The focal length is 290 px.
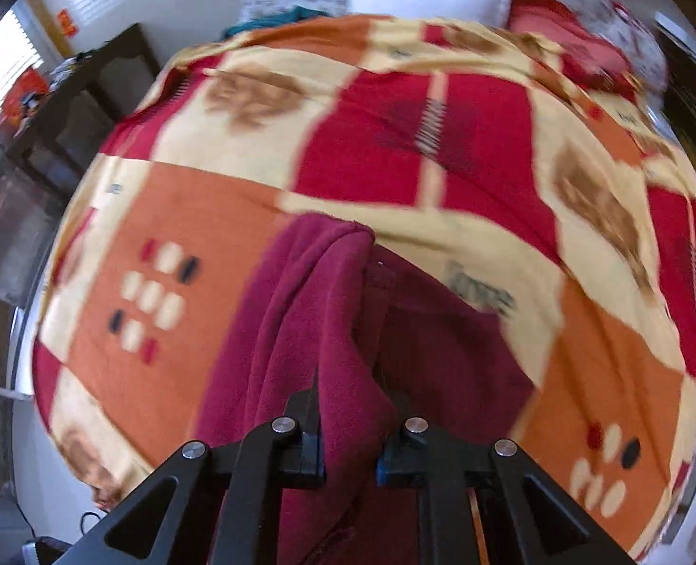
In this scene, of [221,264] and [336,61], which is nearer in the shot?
[221,264]

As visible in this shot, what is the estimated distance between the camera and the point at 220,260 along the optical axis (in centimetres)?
26.5

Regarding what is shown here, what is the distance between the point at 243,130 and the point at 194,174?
0.083m

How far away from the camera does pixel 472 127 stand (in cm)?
26.3

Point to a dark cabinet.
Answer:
(64,106)

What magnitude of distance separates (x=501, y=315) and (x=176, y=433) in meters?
0.299

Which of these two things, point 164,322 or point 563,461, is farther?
point 164,322

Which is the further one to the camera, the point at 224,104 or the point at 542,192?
the point at 224,104

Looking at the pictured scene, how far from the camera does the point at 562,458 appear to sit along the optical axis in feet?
0.516

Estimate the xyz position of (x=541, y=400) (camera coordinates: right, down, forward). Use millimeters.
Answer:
(151, 90, 177)

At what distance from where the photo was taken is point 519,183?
0.787 feet

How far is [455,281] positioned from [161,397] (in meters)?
0.287

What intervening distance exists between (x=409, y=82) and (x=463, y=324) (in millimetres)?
328

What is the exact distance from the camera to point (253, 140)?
10.99 inches

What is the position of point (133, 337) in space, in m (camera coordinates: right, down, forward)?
(-0.238, 0.060, 0.256)

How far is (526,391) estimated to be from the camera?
178mm

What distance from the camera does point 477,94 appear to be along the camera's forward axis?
27.4cm

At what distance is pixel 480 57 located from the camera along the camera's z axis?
0.288 m
